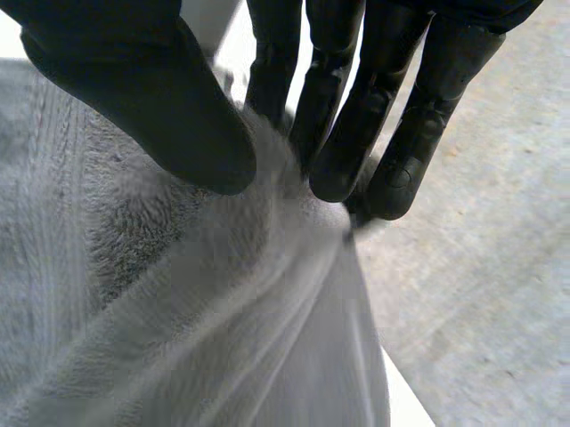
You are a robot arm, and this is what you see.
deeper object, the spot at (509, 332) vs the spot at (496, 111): The spot at (496, 111).
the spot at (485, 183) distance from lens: 0.722 metres.
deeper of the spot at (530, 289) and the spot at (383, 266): The spot at (383, 266).
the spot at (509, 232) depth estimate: 0.666 metres.
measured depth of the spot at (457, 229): 0.733 metres.
